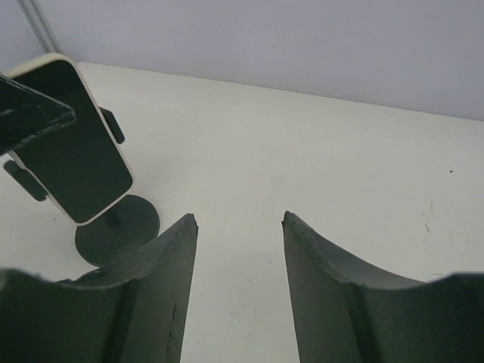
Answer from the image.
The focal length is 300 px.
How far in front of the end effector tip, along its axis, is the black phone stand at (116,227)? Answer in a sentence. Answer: Along the gripper's pointing direction, the black phone stand at (116,227) lies ahead of the fingertips by 4.8 in.
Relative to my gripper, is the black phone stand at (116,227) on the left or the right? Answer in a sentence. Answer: Relative to the gripper, the black phone stand at (116,227) is on the left.
